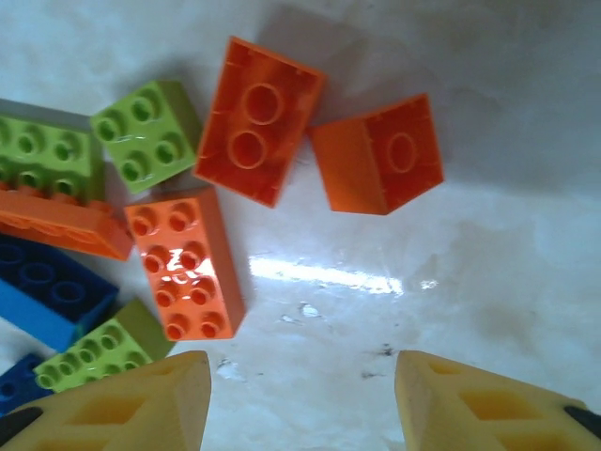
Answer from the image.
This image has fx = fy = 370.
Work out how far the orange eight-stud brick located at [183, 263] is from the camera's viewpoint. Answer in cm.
14.7 centimetres
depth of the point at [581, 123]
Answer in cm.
12.7 centimetres
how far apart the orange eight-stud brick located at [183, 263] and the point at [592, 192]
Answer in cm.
15.6 centimetres
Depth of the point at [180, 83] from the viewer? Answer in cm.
14.2 centimetres
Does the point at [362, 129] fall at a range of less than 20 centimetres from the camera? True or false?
True
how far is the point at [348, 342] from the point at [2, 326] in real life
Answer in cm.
19.2 centimetres
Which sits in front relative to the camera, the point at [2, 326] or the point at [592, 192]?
The point at [592, 192]
